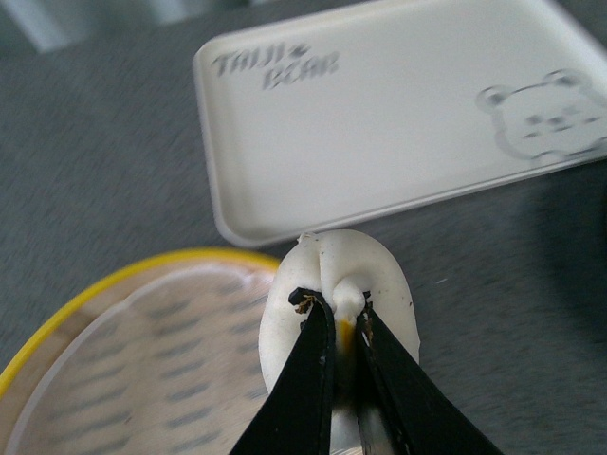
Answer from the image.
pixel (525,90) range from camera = 37.4 centimeters
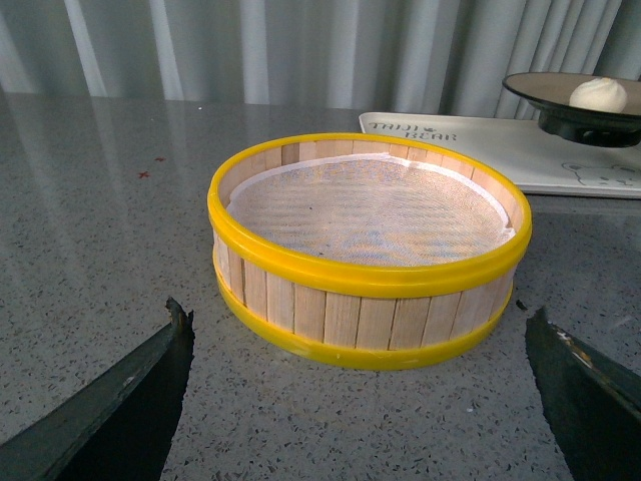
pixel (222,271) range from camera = 25.1 centimeters
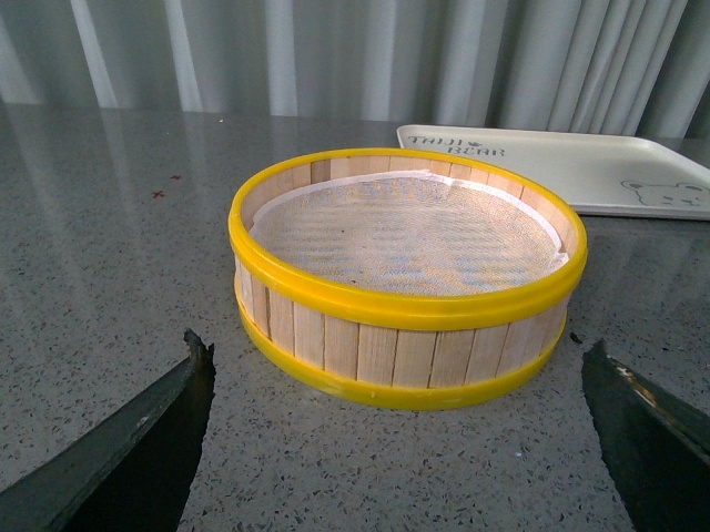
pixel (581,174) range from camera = 55.6 centimeters
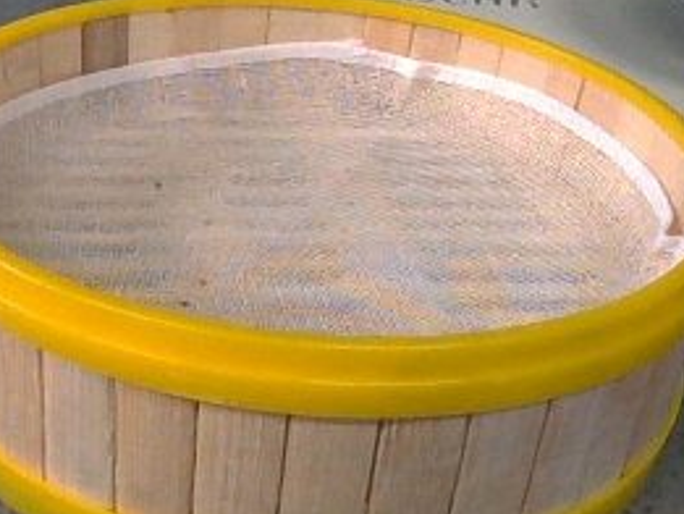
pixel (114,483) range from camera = 21.3 centimeters
